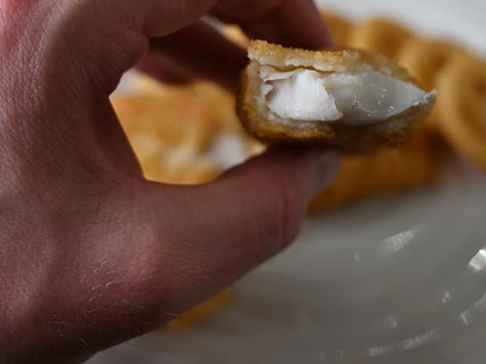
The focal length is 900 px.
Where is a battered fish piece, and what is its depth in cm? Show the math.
Location: (331, 97)
Opposite edges: (242, 88), (429, 110)
Size in the image = √((429 - 242)² + (110 - 88)²) = 188 px
Actual size ≈ 4.0 cm
Depth = focal length × actual size / size in the image = 900 × 4.0 / 188 = 19.1 cm
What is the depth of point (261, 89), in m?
0.193
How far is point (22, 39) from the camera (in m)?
0.169
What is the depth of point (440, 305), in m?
0.250
